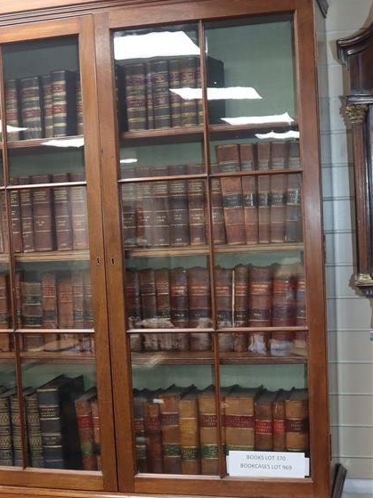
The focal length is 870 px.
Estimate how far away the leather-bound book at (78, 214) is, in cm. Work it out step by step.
Edge pixels: (77, 186), (81, 251)
True size ≈ 20.0 cm
Apparent size = √((81 − 77)² + (251 − 186)²) = 65 px
Depth = focal length × true size / apparent size = 870 × 20.0 / 65 = 267.7 cm
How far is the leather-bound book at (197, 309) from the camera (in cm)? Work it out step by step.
Edge pixels: (197, 267), (200, 351)
True size ≈ 25.2 cm
Apparent size = √((200 − 197)² + (351 − 267)²) = 84 px
Depth = focal length × true size / apparent size = 870 × 25.2 / 84 = 261.0 cm
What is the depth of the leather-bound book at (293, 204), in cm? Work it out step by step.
Edge pixels: (293, 174), (293, 243)
True size ≈ 19.4 cm
Apparent size = 243 − 174 = 69 px
Depth = focal length × true size / apparent size = 870 × 19.4 / 69 = 244.6 cm
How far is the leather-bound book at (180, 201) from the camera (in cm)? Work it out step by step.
Edge pixels: (176, 165), (180, 246)
True size ≈ 24.0 cm
Apparent size = √((180 − 176)² + (246 − 165)²) = 81 px
Depth = focal length × true size / apparent size = 870 × 24.0 / 81 = 257.8 cm
